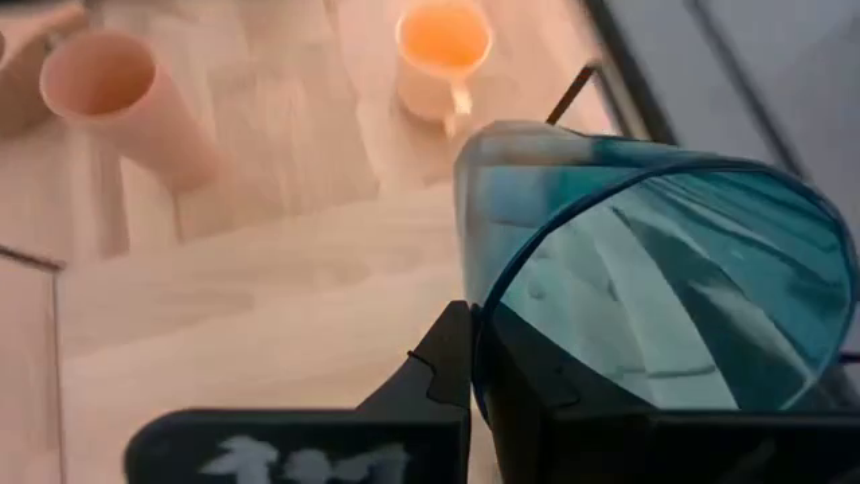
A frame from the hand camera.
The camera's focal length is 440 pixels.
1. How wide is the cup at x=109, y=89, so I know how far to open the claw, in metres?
The cup at x=109, y=89 is approximately 0.068 metres in width.
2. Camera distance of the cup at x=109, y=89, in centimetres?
In camera coordinates, the cup at x=109, y=89 has a depth of 32.1 centimetres.
